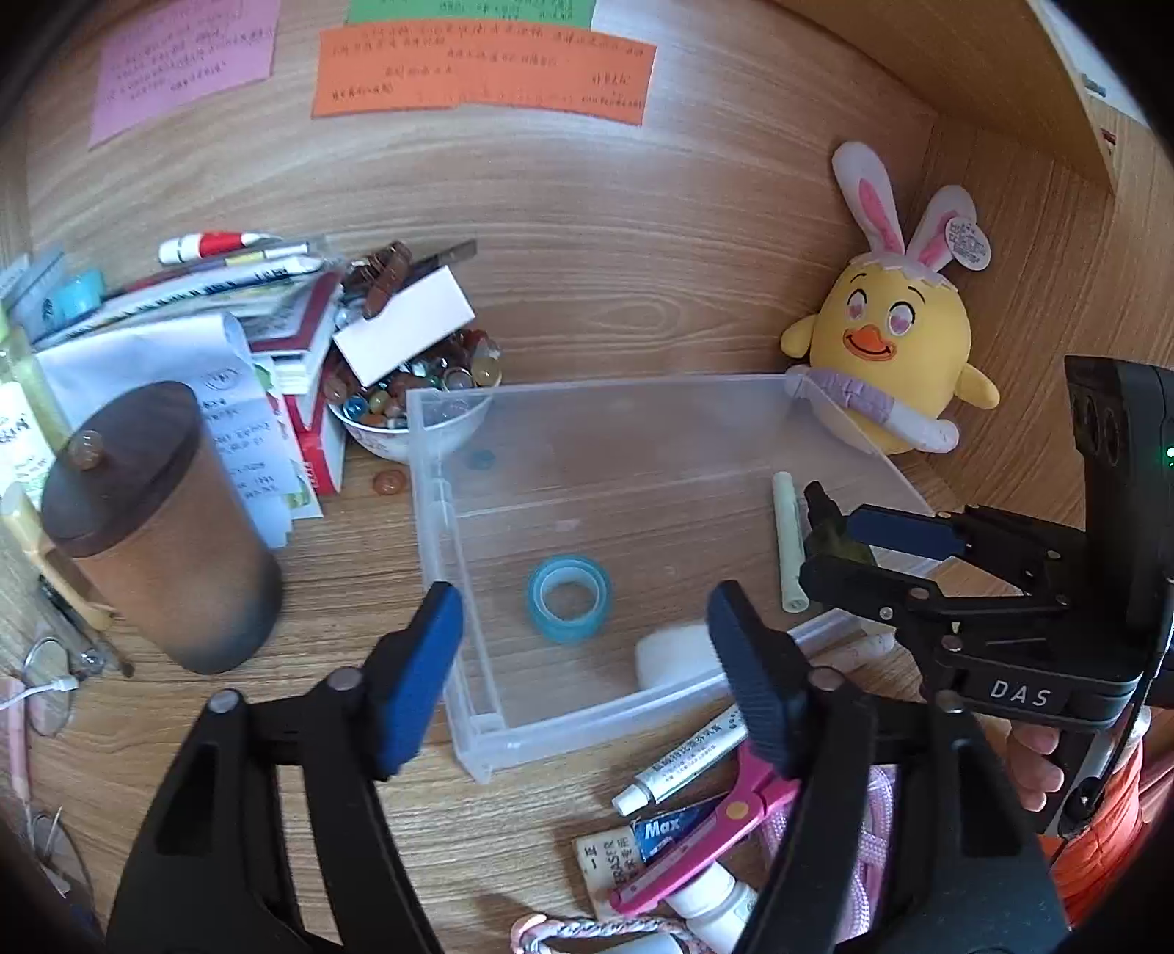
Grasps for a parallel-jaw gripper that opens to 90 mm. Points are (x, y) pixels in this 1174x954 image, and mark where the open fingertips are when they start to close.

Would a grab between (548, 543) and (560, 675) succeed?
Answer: Yes

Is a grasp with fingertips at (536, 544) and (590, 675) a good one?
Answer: Yes

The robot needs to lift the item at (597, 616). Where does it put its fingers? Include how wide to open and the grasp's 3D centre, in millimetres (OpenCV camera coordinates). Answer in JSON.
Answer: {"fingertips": [[556, 541], [580, 677]], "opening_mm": 78, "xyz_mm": [-10, 63, 214]}

